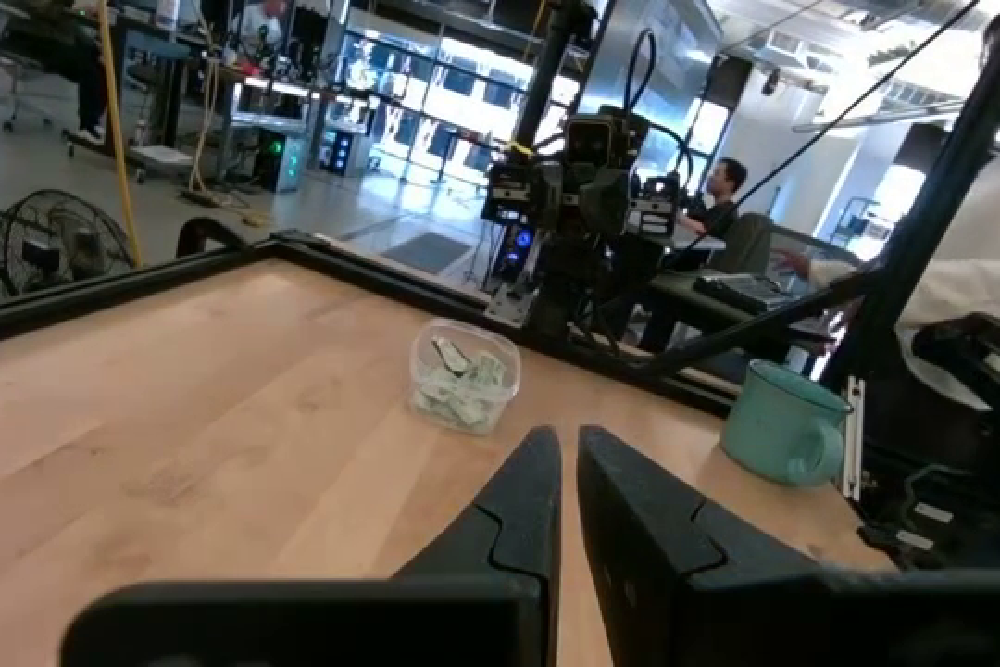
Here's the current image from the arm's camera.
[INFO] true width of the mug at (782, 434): 10.9 cm.
